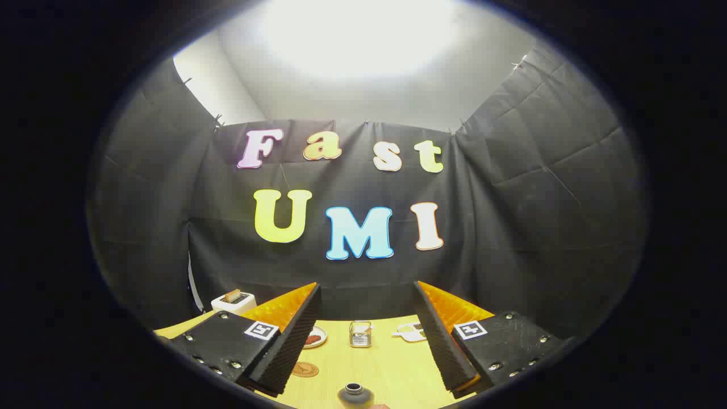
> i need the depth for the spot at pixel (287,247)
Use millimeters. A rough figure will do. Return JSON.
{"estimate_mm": 869}
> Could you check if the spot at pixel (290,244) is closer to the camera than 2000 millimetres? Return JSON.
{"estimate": true}
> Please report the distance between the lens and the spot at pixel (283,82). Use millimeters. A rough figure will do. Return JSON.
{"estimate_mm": 1739}
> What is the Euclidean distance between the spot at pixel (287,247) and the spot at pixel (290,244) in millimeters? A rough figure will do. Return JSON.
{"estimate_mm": 24}
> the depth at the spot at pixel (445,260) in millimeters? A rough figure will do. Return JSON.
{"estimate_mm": 905}
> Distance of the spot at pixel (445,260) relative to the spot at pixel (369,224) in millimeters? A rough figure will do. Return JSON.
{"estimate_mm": 468}
